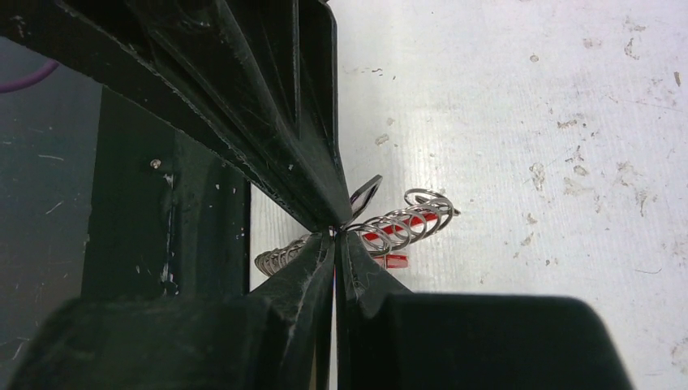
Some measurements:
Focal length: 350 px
Query: Give me the range from the camera to point (62, 75).
Result: 12.7 inches
Query: What is the Euclidean distance between point (126, 18) and point (308, 208)?
Result: 2.8 inches
Query: Estimate how far from the lens point (308, 208) is.
Result: 4.6 inches
Query: Tell me the distance between the camera and point (126, 18).
Result: 3.3 inches
Query: Which of point (80, 364) and point (667, 173) is at the greater distance from the camera?
Result: point (667, 173)
Query: Tell me the distance between the camera and point (138, 15).
Result: 3.1 inches
Query: what is distance of point (395, 272) to the camera
Result: 10.4 inches
